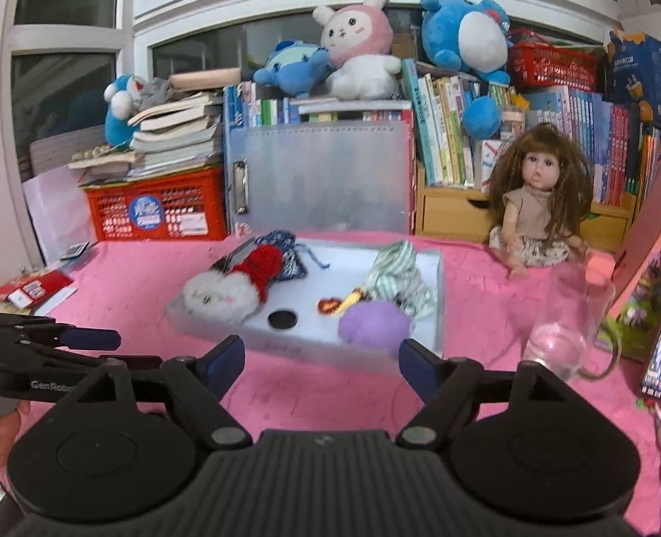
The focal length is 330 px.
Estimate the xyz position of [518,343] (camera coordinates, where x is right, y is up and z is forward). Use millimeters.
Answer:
(196, -78, 293)

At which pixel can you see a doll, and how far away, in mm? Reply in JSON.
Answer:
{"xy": [537, 213], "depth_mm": 436}

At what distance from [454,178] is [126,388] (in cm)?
62.3

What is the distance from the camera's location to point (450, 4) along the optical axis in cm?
42.4

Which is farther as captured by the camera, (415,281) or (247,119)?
(247,119)

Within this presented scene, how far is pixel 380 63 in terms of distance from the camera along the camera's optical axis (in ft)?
1.707

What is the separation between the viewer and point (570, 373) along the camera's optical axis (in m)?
0.231

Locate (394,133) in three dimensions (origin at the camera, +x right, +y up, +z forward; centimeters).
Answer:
(10.7, 22.3, 50.2)

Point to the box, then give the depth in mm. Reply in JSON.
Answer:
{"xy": [312, 344], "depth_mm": 283}

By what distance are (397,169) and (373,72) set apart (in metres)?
0.198

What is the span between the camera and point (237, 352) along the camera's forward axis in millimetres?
117

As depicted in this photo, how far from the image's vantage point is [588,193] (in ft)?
1.299

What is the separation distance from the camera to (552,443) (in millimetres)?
47

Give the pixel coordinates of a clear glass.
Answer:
(565, 327)

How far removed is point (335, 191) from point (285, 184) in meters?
0.089

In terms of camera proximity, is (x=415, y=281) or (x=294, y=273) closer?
(x=415, y=281)

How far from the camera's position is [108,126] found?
21.74 inches

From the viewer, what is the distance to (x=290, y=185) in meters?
0.555

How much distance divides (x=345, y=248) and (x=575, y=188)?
0.385 metres

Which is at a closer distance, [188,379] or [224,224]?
[188,379]
